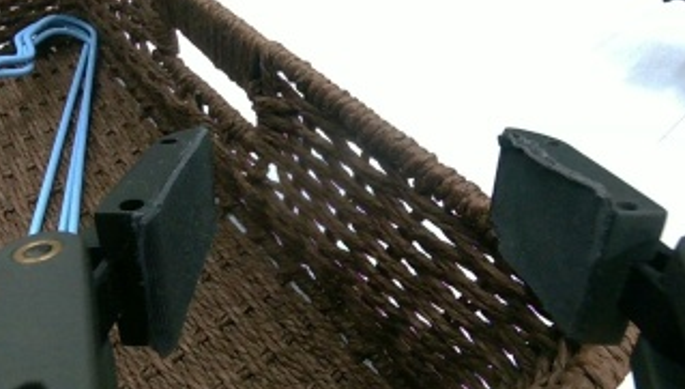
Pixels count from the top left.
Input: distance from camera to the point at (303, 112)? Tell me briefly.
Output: Roughly 17.5cm from the viewpoint.
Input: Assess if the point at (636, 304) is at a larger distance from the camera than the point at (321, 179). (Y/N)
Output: N
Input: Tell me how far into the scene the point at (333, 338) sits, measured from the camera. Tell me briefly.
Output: Looks like 21.8cm.
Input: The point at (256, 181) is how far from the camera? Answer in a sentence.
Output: The depth is 21.7cm.
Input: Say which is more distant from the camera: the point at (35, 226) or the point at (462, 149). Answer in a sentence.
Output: I'd go with the point at (462, 149).
